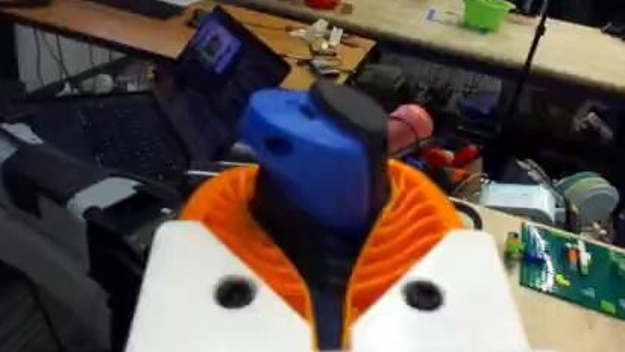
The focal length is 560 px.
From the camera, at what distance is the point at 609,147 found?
2.06 metres

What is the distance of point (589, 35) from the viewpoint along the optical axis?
8.377ft

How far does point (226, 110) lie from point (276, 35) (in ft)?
3.53

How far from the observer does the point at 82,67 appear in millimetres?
3139

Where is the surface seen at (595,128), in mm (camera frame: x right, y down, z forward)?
(1303, -221, 2538)

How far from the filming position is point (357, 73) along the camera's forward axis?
183.1cm

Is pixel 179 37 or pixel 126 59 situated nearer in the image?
pixel 179 37

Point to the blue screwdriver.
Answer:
(310, 161)

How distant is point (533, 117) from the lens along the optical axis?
2.55m

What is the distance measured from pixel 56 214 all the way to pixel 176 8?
5.362 feet

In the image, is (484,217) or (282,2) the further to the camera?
(282,2)

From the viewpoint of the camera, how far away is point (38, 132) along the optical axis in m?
0.93

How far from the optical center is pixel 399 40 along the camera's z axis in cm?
212.9

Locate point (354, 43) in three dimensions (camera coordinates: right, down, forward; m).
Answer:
(0.151, -0.481, 1.980)

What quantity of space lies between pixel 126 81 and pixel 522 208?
9.124 ft

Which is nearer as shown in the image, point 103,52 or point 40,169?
point 40,169

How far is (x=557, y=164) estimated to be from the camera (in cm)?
214.9

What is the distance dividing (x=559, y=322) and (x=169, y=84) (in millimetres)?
752
